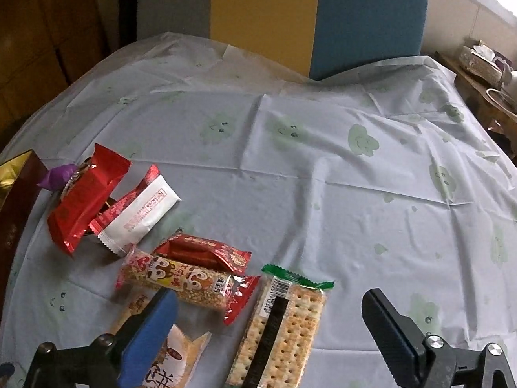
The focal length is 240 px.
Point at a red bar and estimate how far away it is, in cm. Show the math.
Pixel: (208, 255)
Endpoints: (163, 241), (247, 265)
Span in the image = sqrt((247 - 163)^2 + (265 - 241)^2) = 87 px
True span: about 7.2 cm
Depth = focal length * true span / span in the image = 240 * 7.2 / 87 = 19.9 cm
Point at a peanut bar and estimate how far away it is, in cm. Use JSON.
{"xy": [180, 280], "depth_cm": 16.7}
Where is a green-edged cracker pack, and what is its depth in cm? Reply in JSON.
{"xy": [279, 339], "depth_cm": 15.4}
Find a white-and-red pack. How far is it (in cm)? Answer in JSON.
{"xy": [141, 214], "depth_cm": 20.0}
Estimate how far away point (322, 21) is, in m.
0.57
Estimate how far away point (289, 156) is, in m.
0.27
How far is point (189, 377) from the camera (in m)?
0.14
